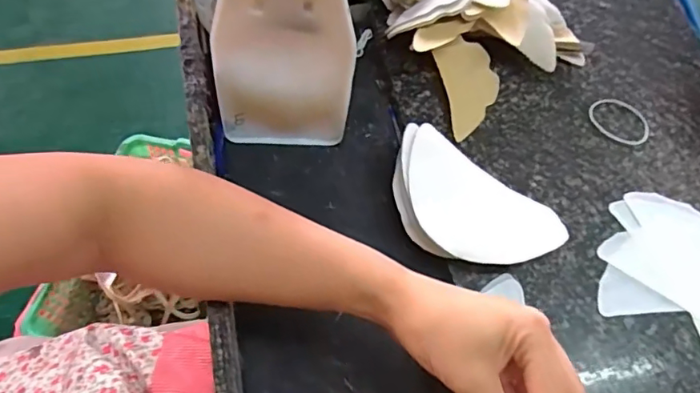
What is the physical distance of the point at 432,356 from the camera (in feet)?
0.965

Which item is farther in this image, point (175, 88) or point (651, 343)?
point (175, 88)

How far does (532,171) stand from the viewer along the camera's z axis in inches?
19.88

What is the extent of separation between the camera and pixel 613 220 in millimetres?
487

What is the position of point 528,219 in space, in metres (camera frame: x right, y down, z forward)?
(0.145, 0.019, 0.450)

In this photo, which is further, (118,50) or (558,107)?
(118,50)

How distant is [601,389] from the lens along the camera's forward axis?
42.5cm

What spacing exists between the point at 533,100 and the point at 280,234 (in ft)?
1.095

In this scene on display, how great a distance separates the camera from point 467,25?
0.519m

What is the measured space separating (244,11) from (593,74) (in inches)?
14.39

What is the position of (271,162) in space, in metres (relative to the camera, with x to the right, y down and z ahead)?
(-0.075, -0.032, 0.503)

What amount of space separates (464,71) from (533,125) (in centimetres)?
8.3

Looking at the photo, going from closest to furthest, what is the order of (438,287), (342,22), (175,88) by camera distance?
(438,287) → (342,22) → (175,88)

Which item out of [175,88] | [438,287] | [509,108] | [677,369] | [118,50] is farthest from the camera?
[175,88]

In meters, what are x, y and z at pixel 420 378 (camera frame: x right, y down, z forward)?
(0.055, 0.145, 0.425)

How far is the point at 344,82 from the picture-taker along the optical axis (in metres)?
0.458

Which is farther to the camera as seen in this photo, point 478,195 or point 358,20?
point 358,20

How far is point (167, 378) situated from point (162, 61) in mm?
1178

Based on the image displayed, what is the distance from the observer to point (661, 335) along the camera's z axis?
1.465 feet

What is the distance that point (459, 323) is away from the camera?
11.34 inches

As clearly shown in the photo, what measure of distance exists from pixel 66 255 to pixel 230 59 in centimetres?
20.4

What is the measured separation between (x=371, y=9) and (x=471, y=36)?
10.7 centimetres

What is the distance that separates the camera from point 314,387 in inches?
16.56
